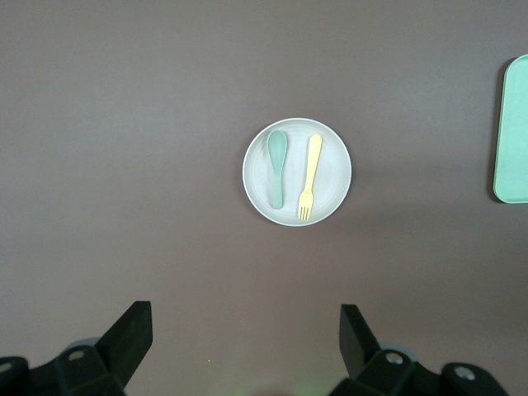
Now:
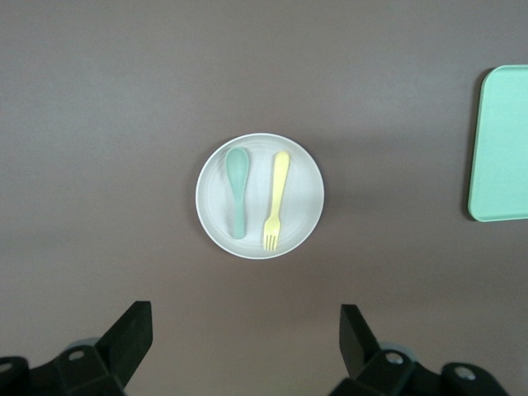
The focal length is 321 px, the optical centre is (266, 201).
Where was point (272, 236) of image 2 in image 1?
[306, 208]
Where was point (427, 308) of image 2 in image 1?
[452, 285]
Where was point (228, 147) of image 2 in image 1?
[270, 130]
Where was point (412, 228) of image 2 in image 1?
[437, 207]
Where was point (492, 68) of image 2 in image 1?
[514, 58]
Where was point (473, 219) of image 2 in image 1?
[499, 201]
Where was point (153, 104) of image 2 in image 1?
[211, 95]
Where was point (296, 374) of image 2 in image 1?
[325, 337]
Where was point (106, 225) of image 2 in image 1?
[171, 193]
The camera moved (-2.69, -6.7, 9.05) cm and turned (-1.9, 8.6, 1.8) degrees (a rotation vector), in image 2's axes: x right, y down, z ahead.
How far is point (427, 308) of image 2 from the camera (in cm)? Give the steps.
Match in image 1: (452, 285)
Lens distortion: small
Without the rotation = (452, 285) rotated by (1.9, -8.6, -1.8) degrees = (393, 264)
Parallax in y = 264 - 308 = -44 px
Pixels from centre = 264 - 201 = 63 px
Depth = (focal length * move down - pixels from centre * move ahead) / parallax = (321 * (-6.7) - 63 * 9.05) / (-44) = (-2150.7 - 570.15) / (-44) = -2720.85 / (-44) = 61.8 cm
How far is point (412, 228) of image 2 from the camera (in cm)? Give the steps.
Match in image 1: (437, 207)
Lens distortion: small
Without the rotation = (437, 207) rotated by (1.9, -8.6, -1.8) degrees = (379, 192)
Parallax in y = 192 - 228 = -36 px
Pixels from centre = 192 - 201 = -9 px
Depth = (focal length * move down - pixels from centre * move ahead) / parallax = (321 * (-6.7) - (-9) * 9.05) / (-36) = (-2150.7 - (-81.45)) / (-36) = -2069.25 / (-36) = 57.5 cm
